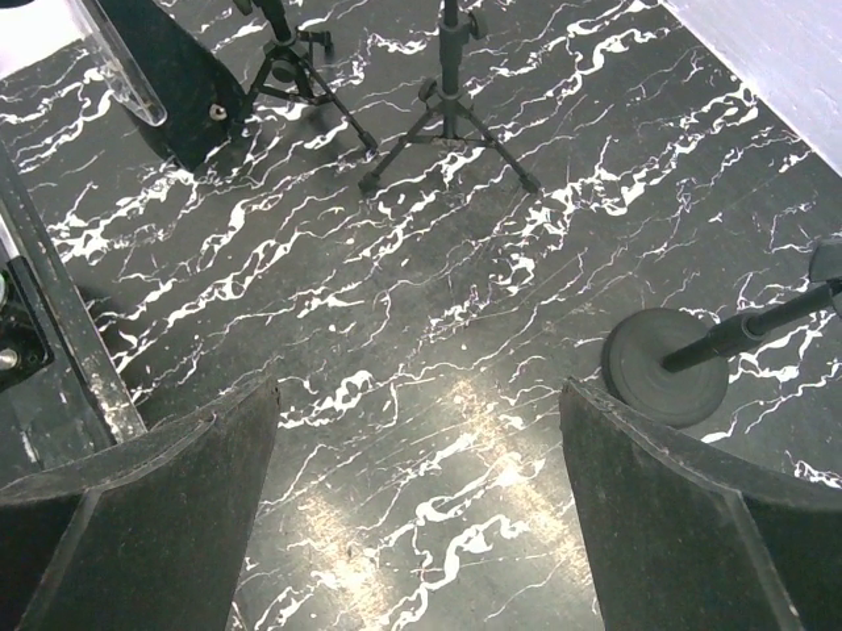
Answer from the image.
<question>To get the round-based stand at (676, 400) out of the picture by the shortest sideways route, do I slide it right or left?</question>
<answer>right</answer>
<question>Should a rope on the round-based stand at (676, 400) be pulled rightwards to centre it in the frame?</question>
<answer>no</answer>
